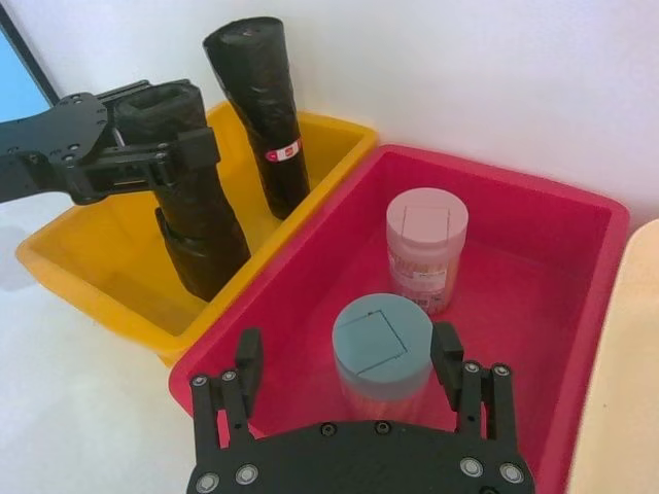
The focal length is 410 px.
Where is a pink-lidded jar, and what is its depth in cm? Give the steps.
Location: (424, 248)
Edges: (387, 243), (461, 255)
Apparent size = sqrt((461 - 387)**2 + (255 - 243)**2) = 75 px
Actual size ~ 4.5 cm
Distance from the camera = focal length * actual size / apparent size = 410 * 4.5 / 75 = 24.6 cm
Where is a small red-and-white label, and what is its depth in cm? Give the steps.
Location: (283, 154)
Edges: (268, 160), (299, 147)
Apparent size = sqrt((299 - 268)**2 + (160 - 147)**2) = 34 px
Actual size ~ 2.8 cm
Distance from the camera = focal length * actual size / apparent size = 410 * 2.8 / 34 = 33.8 cm
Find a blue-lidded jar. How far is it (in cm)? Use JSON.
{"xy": [381, 345], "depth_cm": 19.0}
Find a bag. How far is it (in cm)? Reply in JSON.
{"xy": [197, 227], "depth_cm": 25.7}
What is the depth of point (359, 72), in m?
0.325
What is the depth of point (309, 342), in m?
0.289
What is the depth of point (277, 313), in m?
0.263
